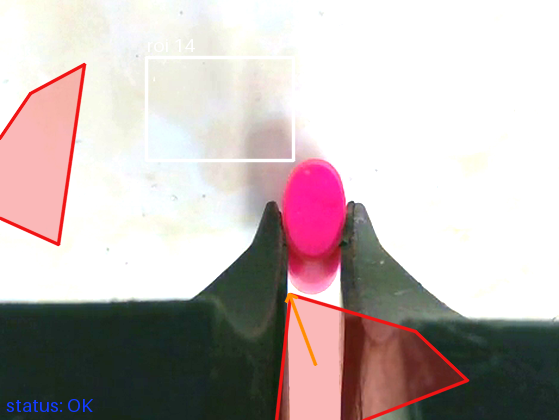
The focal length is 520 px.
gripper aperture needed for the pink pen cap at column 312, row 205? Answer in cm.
1.4
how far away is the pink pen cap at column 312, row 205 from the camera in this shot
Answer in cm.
12.5
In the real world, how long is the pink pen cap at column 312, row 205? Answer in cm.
3.5
